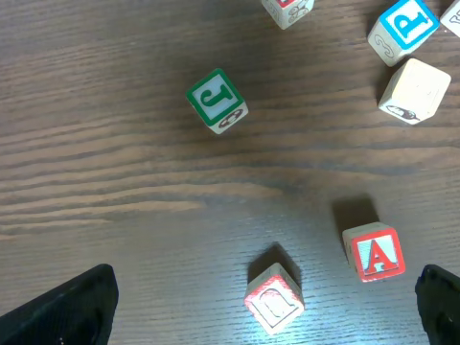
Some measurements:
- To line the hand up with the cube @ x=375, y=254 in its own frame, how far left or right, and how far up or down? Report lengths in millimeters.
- Right: 72 millimeters, down: 62 millimeters
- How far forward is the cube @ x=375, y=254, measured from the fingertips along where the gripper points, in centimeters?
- 8.5 centimeters
